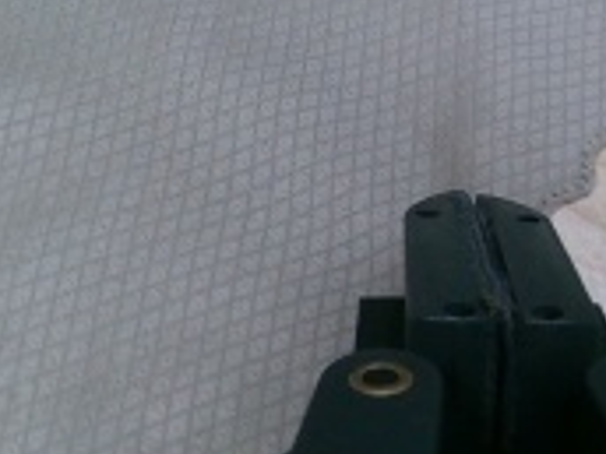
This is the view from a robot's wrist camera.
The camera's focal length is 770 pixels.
the depth at point x=220, y=448? [cm]
10.5 centimetres
how far between point x=322, y=410 and point x=234, y=33
[cm]
8.1 centimetres
Can you tell how far point x=234, y=33 is from the camera? [cm]
13.1 centimetres
Estimate, in the real 3D scene, the distance from point x=51, y=265 to point x=343, y=153. [cm]
4.6 centimetres
I'm checking: point x=86, y=434 further than 4.8 centimetres from the camera? (Y/N)
Y
